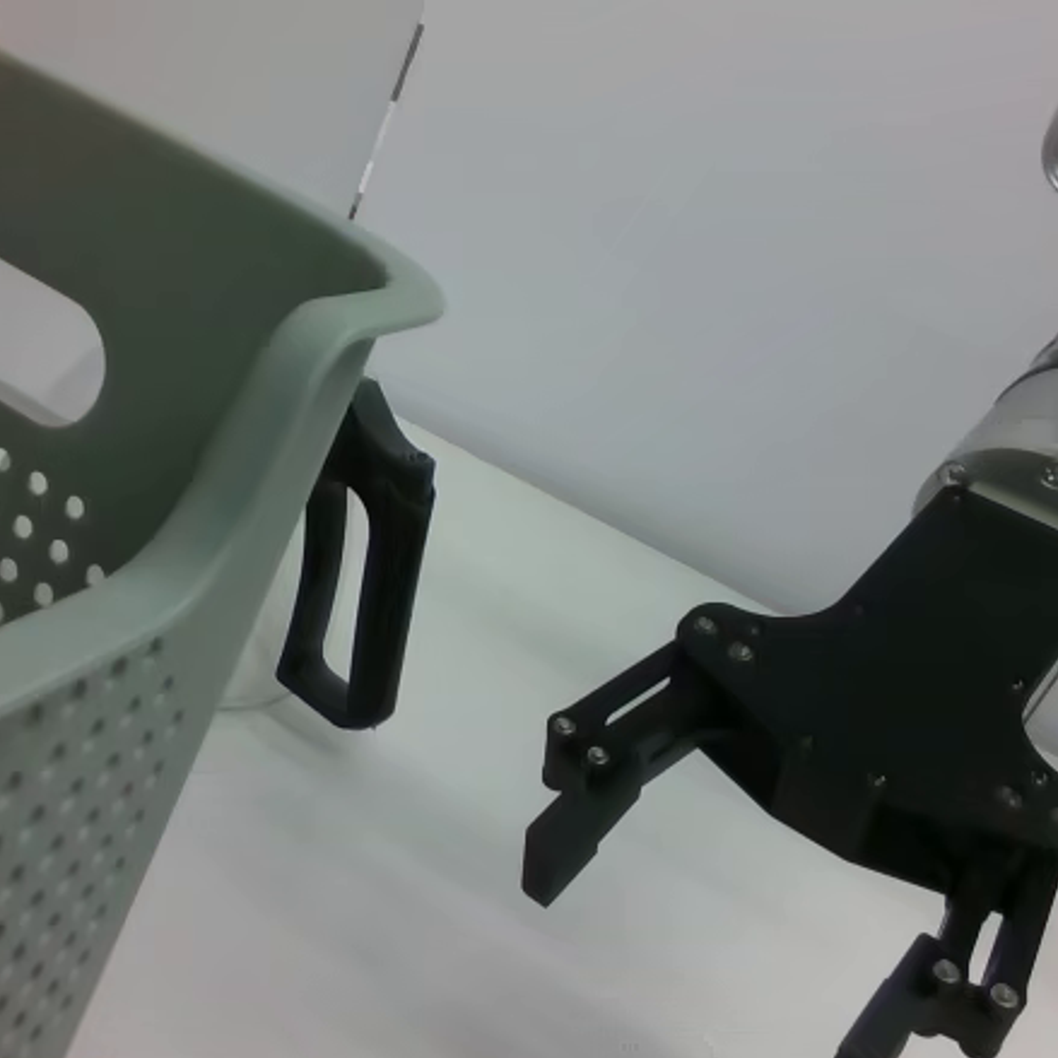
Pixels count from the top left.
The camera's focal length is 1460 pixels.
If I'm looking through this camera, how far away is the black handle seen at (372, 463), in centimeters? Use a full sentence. The black handle seen at (372, 463) sits 43.8 centimeters from the camera.
